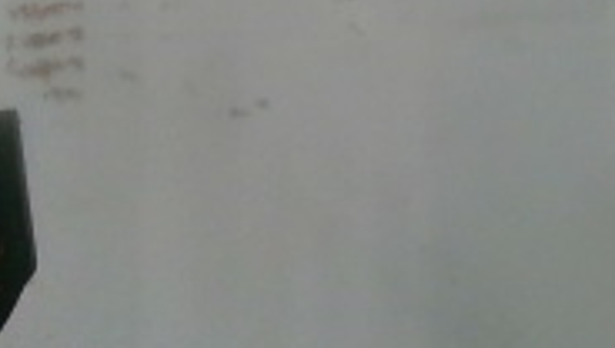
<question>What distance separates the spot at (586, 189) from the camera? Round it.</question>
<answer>The spot at (586, 189) sits about 0.27 meters away.</answer>
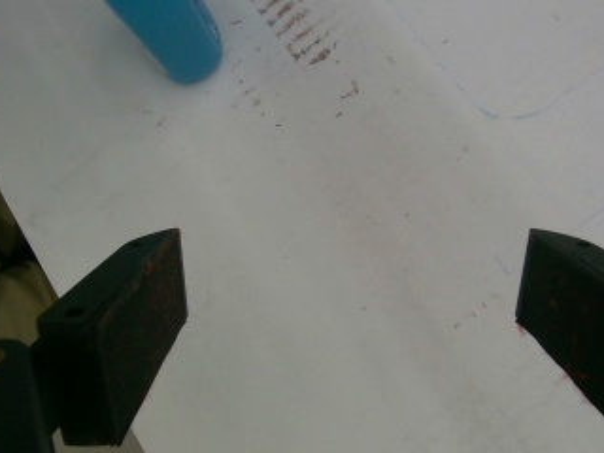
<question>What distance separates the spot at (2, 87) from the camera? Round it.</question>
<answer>The spot at (2, 87) sits about 0.33 meters away.</answer>
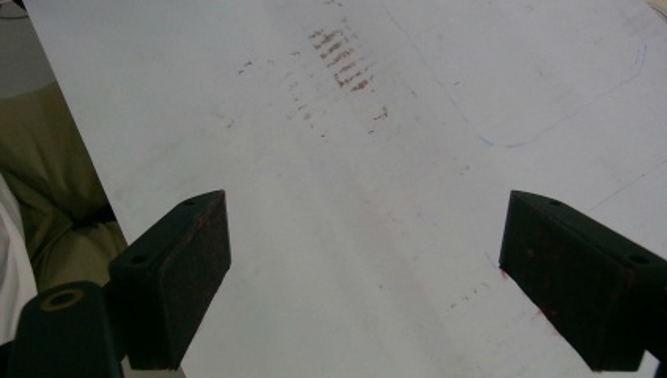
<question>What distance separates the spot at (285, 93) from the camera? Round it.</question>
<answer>The spot at (285, 93) sits about 0.33 meters away.</answer>
